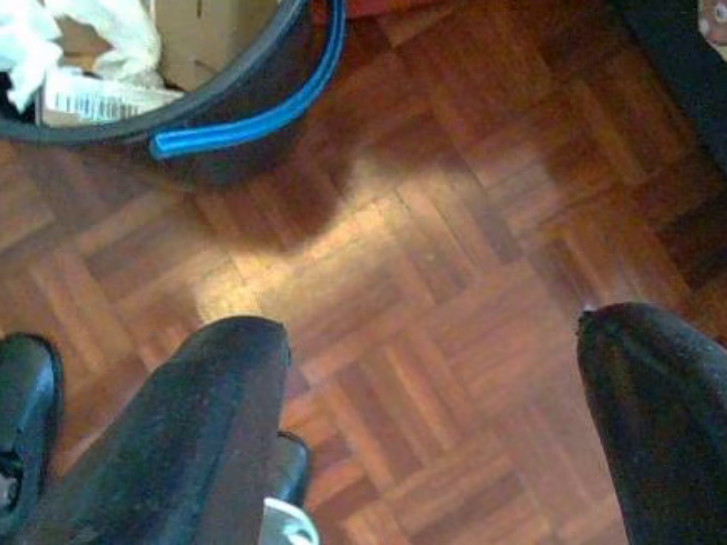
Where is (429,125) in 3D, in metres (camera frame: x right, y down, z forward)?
(0.065, -0.146, 0.672)

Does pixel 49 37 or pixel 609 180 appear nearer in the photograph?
pixel 49 37

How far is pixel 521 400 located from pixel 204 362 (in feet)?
2.007

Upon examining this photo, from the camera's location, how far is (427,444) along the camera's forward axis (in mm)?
650

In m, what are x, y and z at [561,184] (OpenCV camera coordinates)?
(0.198, -0.089, 0.667)

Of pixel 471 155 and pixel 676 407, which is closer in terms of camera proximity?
pixel 676 407

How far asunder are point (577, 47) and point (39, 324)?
0.598 meters

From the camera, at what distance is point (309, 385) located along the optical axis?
25.84 inches

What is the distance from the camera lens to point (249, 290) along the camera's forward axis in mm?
661

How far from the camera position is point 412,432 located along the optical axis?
2.138 feet

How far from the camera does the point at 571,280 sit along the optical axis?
2.171 feet

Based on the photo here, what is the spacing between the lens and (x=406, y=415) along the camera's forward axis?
653 millimetres

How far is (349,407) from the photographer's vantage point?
0.654 metres

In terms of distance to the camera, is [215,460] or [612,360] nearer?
[215,460]

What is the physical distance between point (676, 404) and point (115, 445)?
58 mm

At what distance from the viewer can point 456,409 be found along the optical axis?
2.142 ft

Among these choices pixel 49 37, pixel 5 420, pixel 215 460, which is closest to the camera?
pixel 215 460

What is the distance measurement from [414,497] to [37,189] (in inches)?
18.50

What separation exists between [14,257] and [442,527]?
0.488 meters

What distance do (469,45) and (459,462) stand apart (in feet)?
1.364

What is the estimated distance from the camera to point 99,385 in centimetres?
65.1

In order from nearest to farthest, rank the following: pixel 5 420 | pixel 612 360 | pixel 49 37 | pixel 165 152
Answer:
pixel 612 360, pixel 165 152, pixel 49 37, pixel 5 420

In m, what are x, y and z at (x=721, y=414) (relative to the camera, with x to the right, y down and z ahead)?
(0.037, 0.014, 0.066)
